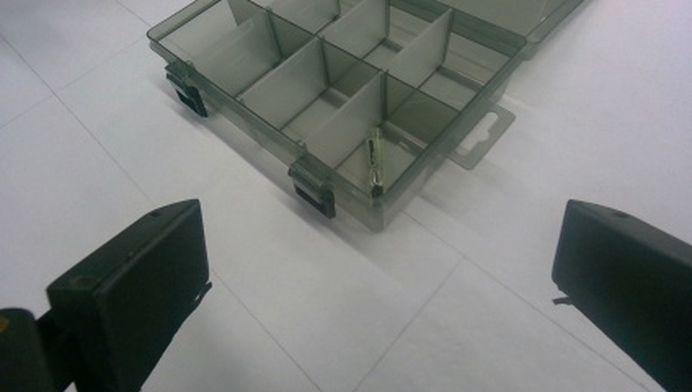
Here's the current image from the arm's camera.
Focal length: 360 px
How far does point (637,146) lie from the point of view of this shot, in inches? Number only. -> 7.9
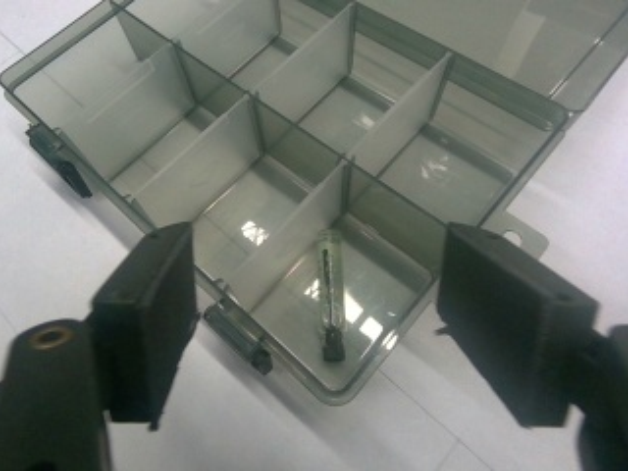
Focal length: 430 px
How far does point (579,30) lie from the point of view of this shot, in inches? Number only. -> 9.0
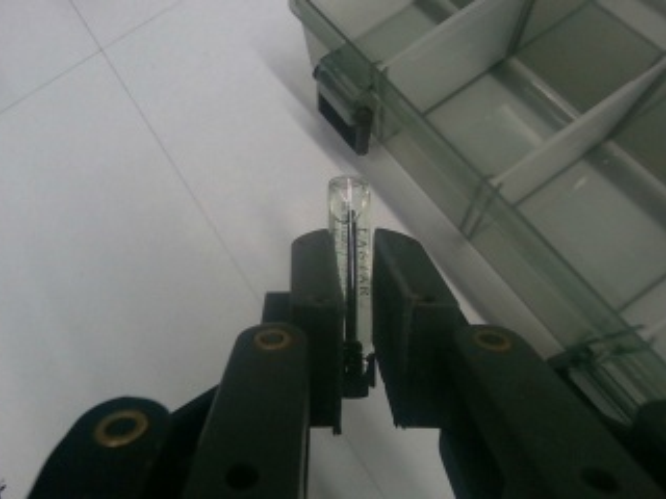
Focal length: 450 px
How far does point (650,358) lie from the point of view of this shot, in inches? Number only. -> 4.1
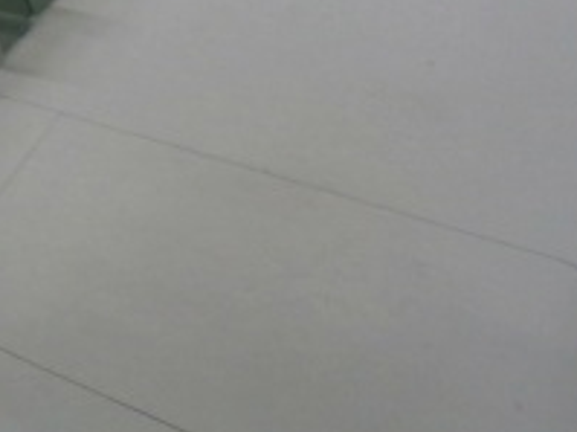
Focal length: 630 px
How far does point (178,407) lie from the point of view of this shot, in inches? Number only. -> 6.8
